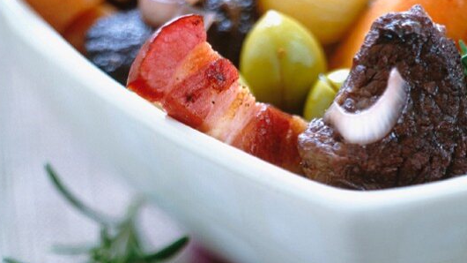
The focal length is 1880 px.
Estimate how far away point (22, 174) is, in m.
0.52
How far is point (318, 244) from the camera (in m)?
0.40
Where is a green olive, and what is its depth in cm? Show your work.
Location: (281, 61)
Edge pixels: (272, 11), (290, 112)
Apparent size = √((290 - 272)² + (112 - 11)²) = 103 px
True size ≈ 2.4 cm
Distance = focal length · true size / apparent size = 1880 · 2.4 / 103 = 43.8 cm
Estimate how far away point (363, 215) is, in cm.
38.6
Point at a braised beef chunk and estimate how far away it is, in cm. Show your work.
Location: (420, 120)
Edge pixels: (355, 188), (448, 38)
Apparent size = √((448 - 355)² + (188 - 38)²) = 176 px
True size ≈ 3.8 cm
Distance = focal length · true size / apparent size = 1880 · 3.8 / 176 = 40.6 cm
